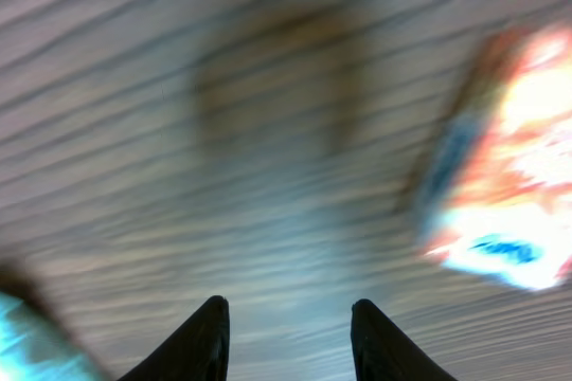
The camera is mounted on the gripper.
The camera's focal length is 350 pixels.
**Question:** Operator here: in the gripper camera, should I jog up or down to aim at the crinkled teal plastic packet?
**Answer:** down

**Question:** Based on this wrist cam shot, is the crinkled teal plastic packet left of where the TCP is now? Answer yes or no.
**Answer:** yes

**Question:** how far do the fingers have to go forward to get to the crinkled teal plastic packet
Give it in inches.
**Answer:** 0.9 inches

